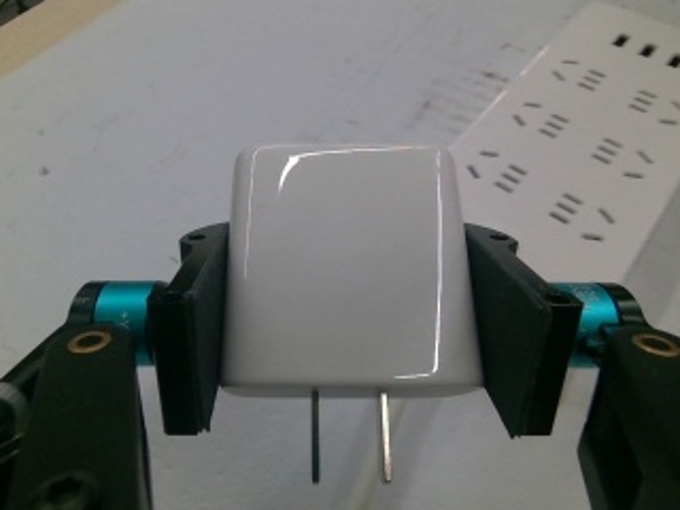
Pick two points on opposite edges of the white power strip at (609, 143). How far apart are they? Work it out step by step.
Real span ≈ 8.4 cm
Endpoints: (513, 87), (677, 184)
Span in the image = √((677 - 513)² + (184 - 87)²) = 191 px
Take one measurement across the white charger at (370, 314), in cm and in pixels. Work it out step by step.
Real span ≈ 4.8 cm
Endpoints: (228, 314), (472, 314)
Span in the image = 472 - 228 = 244 px
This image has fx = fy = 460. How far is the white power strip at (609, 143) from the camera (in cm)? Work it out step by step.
Depth = focal length · real span / span in the image = 460 · 8.4 / 191 = 20.2 cm
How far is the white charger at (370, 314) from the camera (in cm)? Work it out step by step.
Depth = focal length · real span / span in the image = 460 · 4.8 / 244 = 9.0 cm
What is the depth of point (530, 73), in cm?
23.6
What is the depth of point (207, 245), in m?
0.10
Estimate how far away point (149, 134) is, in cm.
26.6
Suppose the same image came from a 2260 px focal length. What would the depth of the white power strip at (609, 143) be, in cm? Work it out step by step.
Depth = focal length · real span / span in the image = 2260 · 8.4 / 191 = 99.4 cm
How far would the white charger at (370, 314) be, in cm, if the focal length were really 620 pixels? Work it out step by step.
Depth = focal length · real span / span in the image = 620 · 4.8 / 244 = 12.2 cm
